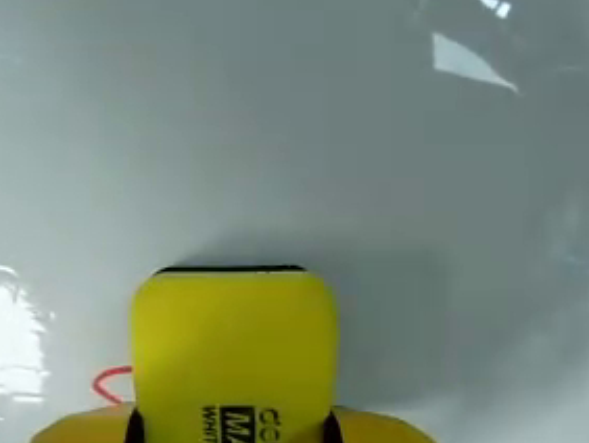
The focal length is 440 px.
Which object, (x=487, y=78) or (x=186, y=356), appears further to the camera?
(x=487, y=78)

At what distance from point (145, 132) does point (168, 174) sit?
0.015 m

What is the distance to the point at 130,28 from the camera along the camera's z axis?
0.123 meters

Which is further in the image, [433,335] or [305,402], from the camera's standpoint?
[433,335]

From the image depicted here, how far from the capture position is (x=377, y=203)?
0.132 m

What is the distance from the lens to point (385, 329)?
13.2 cm

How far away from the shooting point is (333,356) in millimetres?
93

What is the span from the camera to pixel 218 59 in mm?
126

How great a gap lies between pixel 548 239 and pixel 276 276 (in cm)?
10.9

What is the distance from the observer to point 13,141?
0.116 m

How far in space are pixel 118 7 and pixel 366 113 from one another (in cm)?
8.7

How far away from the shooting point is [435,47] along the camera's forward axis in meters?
0.137

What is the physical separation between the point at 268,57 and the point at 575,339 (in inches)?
6.06

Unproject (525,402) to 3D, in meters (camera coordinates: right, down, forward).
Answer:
(0.089, 0.067, 0.140)

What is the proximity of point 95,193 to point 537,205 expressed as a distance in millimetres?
148

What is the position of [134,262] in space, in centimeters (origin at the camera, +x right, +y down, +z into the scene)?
(-4.6, 1.2, 12.2)

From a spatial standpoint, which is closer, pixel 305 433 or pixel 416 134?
pixel 305 433

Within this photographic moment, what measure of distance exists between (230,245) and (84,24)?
8.6 cm

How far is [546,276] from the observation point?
0.464 feet

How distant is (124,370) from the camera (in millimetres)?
120

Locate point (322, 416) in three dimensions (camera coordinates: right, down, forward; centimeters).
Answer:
(0.7, 4.3, 9.1)
